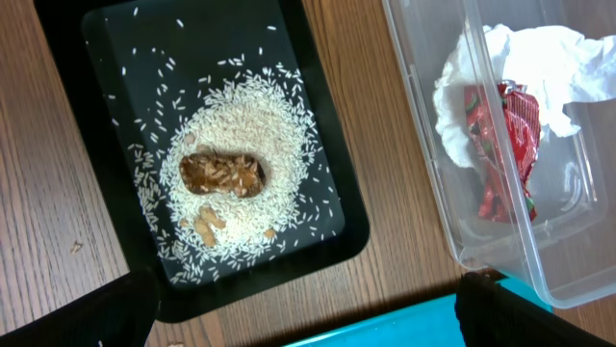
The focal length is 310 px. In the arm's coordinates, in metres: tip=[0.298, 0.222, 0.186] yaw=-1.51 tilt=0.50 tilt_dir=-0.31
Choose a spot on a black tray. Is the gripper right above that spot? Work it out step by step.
Black tray: pixel (73, 19)
Where the gripper would land: (265, 213)
Offset right in the picture ~ -0.156 m
Offset up in the picture ~ 0.158 m
Picture right, in the arm's axes = (cos(yaw), sin(yaw)) = (cos(-1.51), sin(-1.51)) = (0.061, -0.998)
Picture up, in the arm's axes = (-sin(yaw), cos(yaw)) = (0.998, 0.061)
Move = offset right * picture right + offset up * picture up = -0.156 * (0.061, -0.998) + 0.158 * (0.998, 0.061) = (0.148, 0.165) m
Goal = tip + move = (0.298, 0.222) + (0.148, 0.165) = (0.446, 0.387) m
Length of the move = sqrt(0.148**2 + 0.165**2) = 0.222 m
Lined up (within 0.02 m)? 0.222 >= 0.02, so no
